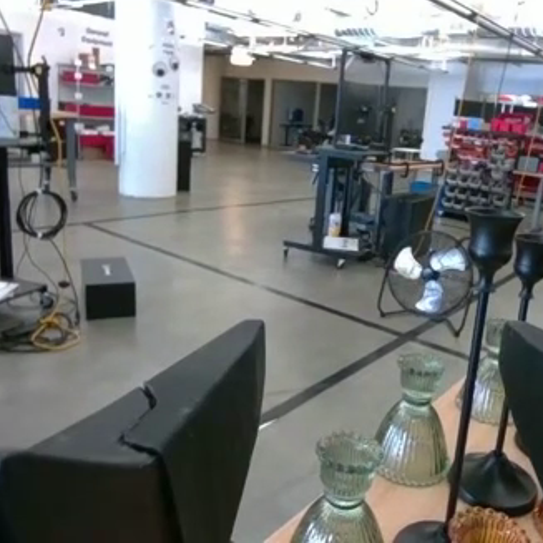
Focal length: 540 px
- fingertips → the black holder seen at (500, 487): 36.0 centimetres
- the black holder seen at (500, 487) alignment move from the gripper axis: right by 11.4 centimetres; down by 25.6 centimetres
